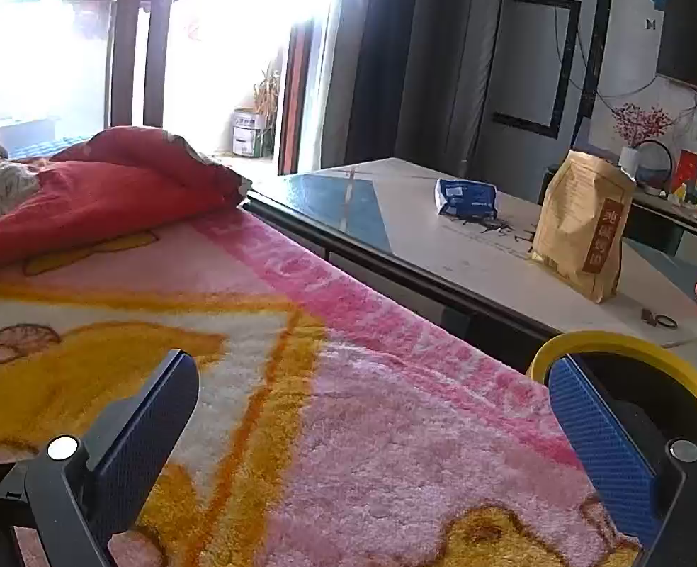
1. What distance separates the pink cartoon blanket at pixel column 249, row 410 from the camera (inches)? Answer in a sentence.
It's roughly 10.6 in from the lens.
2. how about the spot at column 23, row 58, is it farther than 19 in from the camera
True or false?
true
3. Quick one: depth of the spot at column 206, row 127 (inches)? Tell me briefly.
Roughly 105.9 in from the viewpoint.
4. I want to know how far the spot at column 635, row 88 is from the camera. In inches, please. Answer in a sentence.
Its depth is about 67.7 in.
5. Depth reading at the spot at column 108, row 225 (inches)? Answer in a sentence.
I'd say 16.8 in.
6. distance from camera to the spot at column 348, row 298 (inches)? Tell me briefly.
About 15.8 in.
